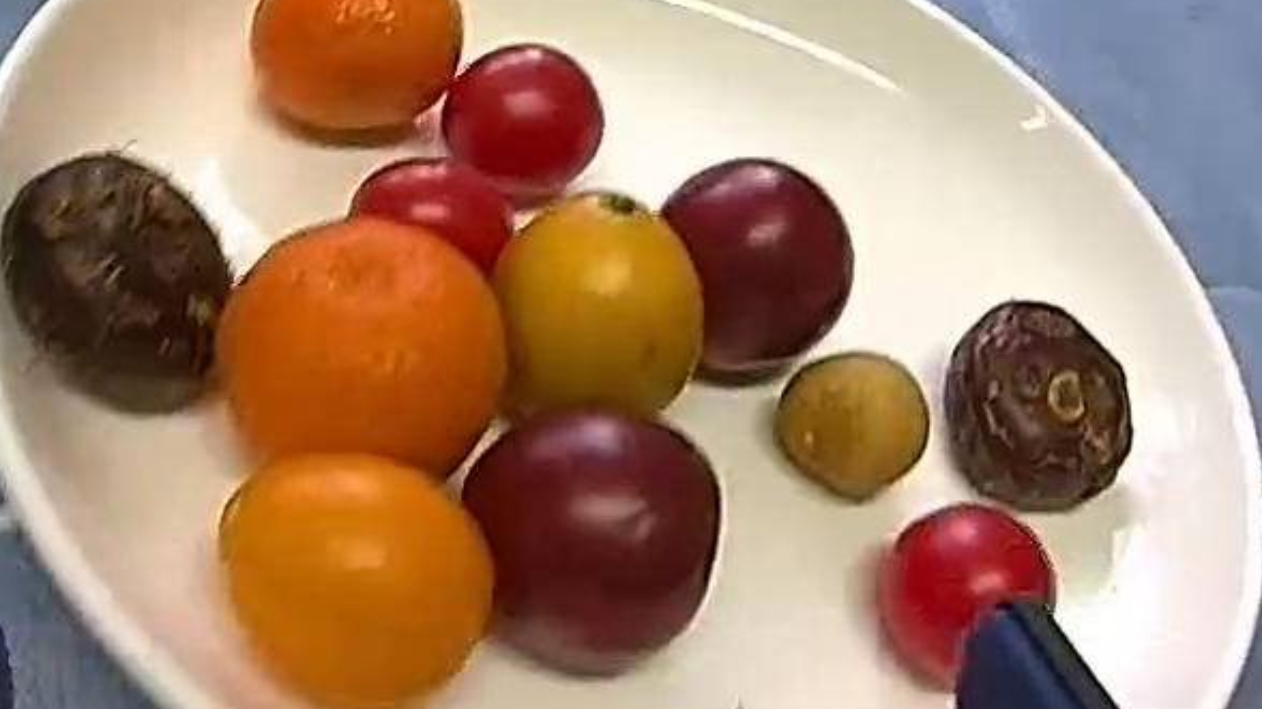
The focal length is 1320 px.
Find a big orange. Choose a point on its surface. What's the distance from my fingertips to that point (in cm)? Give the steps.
Where the fingertips would meet: pixel (477, 610), depth ≈ 13.1 cm
Big orange: pixel (363, 342), depth ≈ 19.1 cm
Forward = object depth - fingertip depth = 19.1 - 13.1 = 6.0 cm
Right of the fingertips ≈ -1.7 cm
Down from the fingertips ≈ -2.4 cm
Distance = √(forward² + right² + down²) = √(6.0² + (-1.7)² + (-2.4)²) = 6.7 cm
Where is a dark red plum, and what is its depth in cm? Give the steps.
Location: (758, 267)
Edges: (737, 160), (791, 359)
Span in pixels = √((791 - 737)² + (359 - 160)²) = 206 px
Real span ≈ 3.8 cm
Distance = focal length · real span / span in pixels = 1320 · 3.8 / 206 = 24.3 cm
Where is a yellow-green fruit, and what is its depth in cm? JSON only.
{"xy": [597, 301], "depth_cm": 21.2}
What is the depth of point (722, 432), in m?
0.244
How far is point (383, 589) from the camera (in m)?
0.170
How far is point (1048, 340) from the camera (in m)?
0.247
